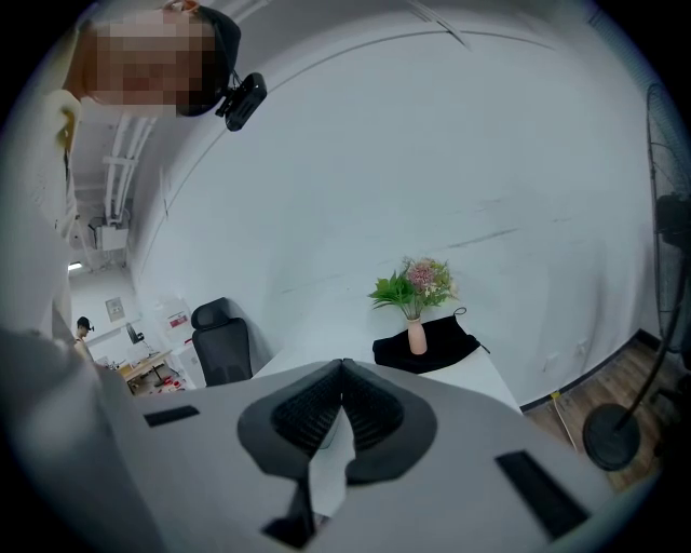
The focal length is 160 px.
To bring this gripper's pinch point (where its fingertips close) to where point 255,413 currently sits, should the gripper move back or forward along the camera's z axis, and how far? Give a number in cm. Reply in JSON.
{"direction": "back", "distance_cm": 5.7}

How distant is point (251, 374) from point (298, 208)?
0.91 meters

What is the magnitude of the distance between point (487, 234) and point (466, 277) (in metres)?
0.17

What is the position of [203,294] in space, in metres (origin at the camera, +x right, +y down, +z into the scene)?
(-1.054, 0.115, 0.987)

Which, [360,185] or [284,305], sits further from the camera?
[284,305]

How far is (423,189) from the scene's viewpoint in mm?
490

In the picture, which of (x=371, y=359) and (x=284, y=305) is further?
(x=284, y=305)

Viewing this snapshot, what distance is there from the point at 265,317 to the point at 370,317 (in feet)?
1.87

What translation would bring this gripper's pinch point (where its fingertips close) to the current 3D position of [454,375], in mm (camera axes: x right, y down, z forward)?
(296, 204, 244)

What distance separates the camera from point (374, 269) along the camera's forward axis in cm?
60.4

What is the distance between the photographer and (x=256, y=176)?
26.07 inches

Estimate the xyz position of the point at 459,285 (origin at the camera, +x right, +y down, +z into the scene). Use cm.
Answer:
(41.3, 2.5, 52.1)

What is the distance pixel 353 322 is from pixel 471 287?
480 millimetres

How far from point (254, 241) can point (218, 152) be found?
0.68m

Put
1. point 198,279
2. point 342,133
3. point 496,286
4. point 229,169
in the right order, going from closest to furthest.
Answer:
1. point 496,286
2. point 342,133
3. point 229,169
4. point 198,279

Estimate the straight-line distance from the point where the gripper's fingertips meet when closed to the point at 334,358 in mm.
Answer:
587

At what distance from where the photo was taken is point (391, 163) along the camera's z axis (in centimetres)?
50.0

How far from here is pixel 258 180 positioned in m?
0.67

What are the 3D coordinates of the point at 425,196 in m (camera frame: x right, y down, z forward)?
(0.277, -0.286, 0.494)

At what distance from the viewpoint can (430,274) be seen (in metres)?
0.41

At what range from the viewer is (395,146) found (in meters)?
0.48

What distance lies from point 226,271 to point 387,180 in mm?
969

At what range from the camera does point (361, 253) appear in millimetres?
605

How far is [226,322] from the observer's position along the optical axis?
0.83m

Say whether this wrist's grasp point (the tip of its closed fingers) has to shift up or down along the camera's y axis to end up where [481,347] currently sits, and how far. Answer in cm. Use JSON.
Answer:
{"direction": "down", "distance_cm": 15.6}

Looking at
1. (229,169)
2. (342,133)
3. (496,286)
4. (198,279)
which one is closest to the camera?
(496,286)
